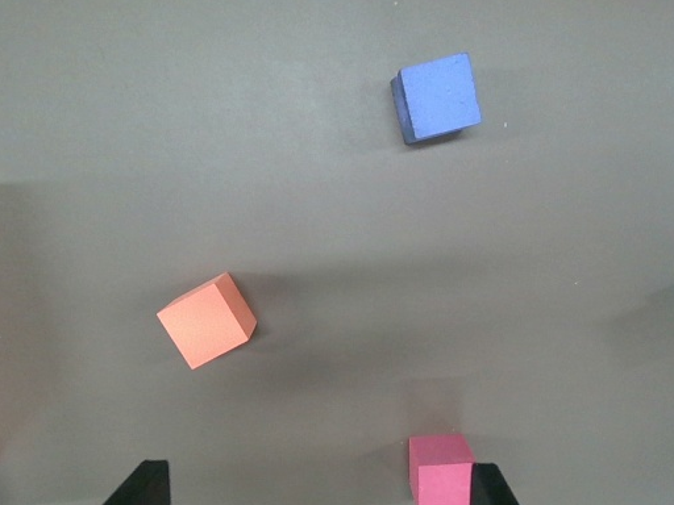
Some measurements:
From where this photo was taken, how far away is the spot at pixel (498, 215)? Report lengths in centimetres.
50.9 cm
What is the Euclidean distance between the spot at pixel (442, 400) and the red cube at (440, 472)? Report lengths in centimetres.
7.7 cm
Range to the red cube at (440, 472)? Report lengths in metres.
0.488 m
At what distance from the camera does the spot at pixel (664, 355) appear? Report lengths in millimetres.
537 mm
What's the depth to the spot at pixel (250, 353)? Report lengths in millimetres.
523 mm
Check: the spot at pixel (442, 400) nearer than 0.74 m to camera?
yes
